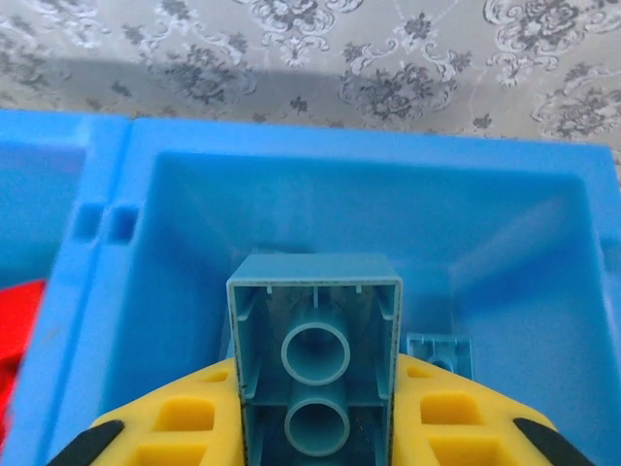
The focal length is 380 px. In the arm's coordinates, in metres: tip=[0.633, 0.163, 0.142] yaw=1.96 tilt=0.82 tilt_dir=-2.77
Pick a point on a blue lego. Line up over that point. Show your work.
Blue lego: pixel (315, 317)
Going straight down, the gripper lands at: (316, 376)
Gap right in the picture ≈ -0.001 m
Gap up in the picture ≈ 0.009 m
Picture right, in the arm's axes = (cos(yaw), sin(yaw)) = (cos(1.96), sin(1.96)) = (-0.379, 0.925)
Picture up, in the arm's axes = (-sin(yaw), cos(yaw)) = (-0.925, -0.379)
Move = gap right × picture right + gap up × picture up = -0.001 × (-0.379, 0.925) + 0.009 × (-0.925, -0.379) = (-0.008, -0.004) m
Goal = tip + move = (0.633, 0.163) + (-0.008, -0.004) = (0.625, 0.159) m
Length of the move = √((-0.008)² + (-0.004)²) = 0.009 m
Lined up before the move (within 0.02 m)? 0.009 < 0.02, so yes
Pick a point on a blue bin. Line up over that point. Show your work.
Blue bin: pixel (499, 232)
Going straight down, the gripper lands at: (316, 376)
Gap right in the picture ≈ 0.076 m
Gap up in the picture ≈ 0.054 m
Picture right, in the arm's axes = (cos(yaw), sin(yaw)) = (cos(1.96), sin(1.96)) = (-0.379, 0.925)
Picture up, in the arm's axes = (-sin(yaw), cos(yaw)) = (-0.925, -0.379)
Move = gap right × picture right + gap up × picture up = 0.076 × (-0.379, 0.925) + 0.054 × (-0.925, -0.379) = (-0.079, 0.050) m
Goal = tip + move = (0.633, 0.163) + (-0.079, 0.050) = (0.554, 0.213) m
Length of the move = √((-0.079)² + 0.050²) = 0.093 m
Lined up before the move (within 0.02 m)? 0.093 ≥ 0.02, so no
